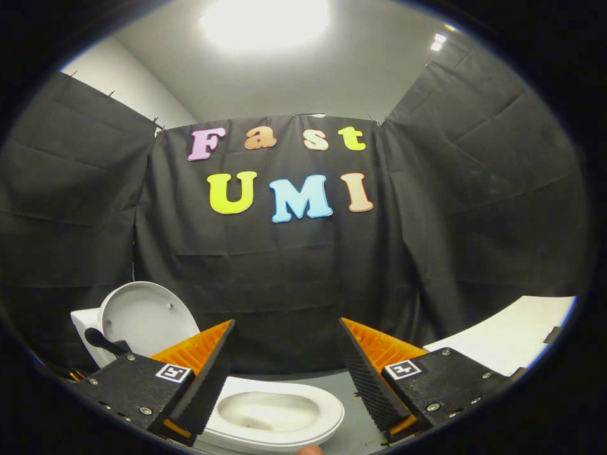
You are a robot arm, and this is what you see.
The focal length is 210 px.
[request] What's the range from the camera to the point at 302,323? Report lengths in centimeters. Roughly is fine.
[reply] 104cm
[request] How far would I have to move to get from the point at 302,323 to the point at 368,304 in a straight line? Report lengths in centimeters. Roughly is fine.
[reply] 42cm
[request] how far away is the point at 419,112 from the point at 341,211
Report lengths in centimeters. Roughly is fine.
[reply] 97cm
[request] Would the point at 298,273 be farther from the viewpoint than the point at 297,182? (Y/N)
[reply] N
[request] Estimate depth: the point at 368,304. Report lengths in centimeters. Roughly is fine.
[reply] 114cm
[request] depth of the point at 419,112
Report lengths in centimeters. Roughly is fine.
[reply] 98cm
